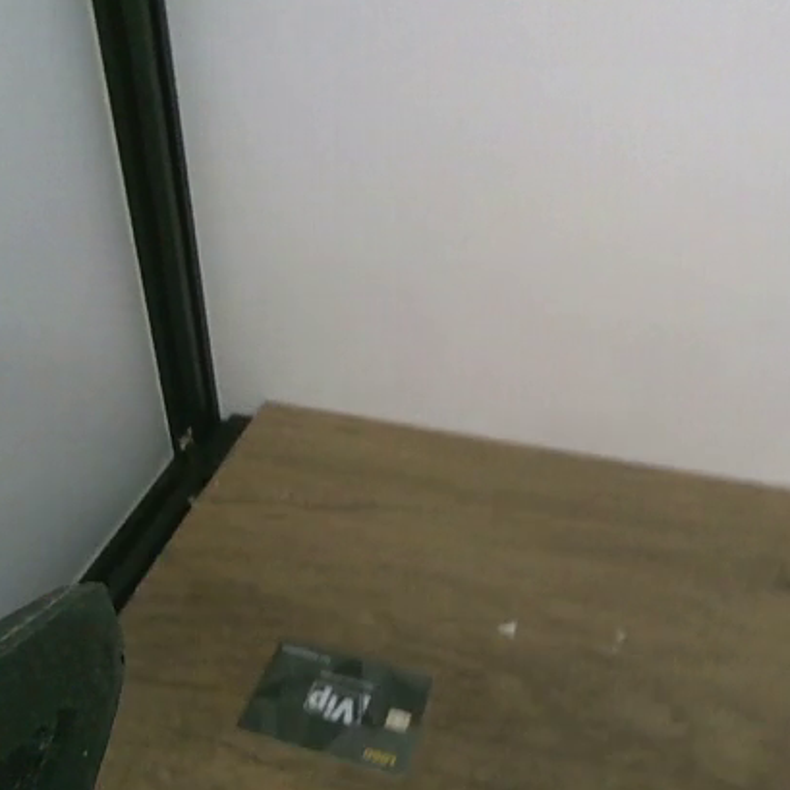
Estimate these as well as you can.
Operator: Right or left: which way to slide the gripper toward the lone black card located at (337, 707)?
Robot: left
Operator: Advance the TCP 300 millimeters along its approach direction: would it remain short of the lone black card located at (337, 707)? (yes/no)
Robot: No
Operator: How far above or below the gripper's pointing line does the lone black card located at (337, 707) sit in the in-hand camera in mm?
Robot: down by 248
